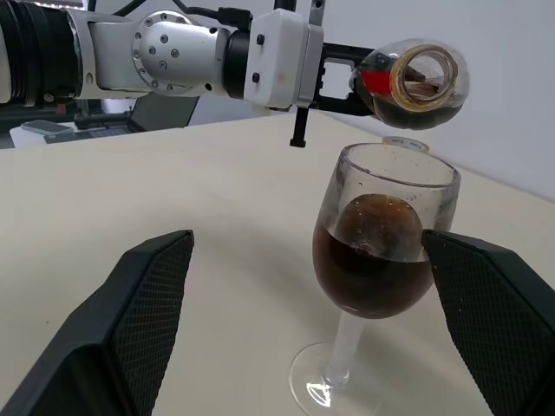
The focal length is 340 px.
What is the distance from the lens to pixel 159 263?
7.7 cm

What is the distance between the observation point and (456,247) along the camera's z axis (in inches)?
3.43

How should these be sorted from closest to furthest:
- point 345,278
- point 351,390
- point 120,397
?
point 120,397, point 345,278, point 351,390

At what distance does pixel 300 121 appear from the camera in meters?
0.256

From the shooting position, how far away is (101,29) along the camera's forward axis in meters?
0.243

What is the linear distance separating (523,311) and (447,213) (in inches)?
5.08

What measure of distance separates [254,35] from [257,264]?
9.16 inches

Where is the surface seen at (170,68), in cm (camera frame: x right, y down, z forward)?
(-7.5, -10.3, 25.2)

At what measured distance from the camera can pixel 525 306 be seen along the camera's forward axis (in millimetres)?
63

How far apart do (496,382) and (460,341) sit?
0.56 inches

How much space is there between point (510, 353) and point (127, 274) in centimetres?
7.8

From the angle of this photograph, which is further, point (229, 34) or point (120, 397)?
point (229, 34)

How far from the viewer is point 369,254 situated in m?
0.183

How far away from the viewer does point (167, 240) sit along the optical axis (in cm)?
8.8

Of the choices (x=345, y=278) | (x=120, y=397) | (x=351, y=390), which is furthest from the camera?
(x=351, y=390)

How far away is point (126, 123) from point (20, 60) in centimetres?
87.1

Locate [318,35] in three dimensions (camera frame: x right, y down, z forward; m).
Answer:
(0.029, -0.104, 0.207)

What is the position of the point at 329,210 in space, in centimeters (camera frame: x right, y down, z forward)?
(3.4, 0.2, 20.1)

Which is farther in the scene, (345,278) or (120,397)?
(345,278)

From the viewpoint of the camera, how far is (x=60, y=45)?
0.229 metres

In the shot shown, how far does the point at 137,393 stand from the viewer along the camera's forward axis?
0.064 m

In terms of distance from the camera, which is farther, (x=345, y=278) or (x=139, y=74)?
(x=139, y=74)

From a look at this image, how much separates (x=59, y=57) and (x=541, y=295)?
0.927 ft
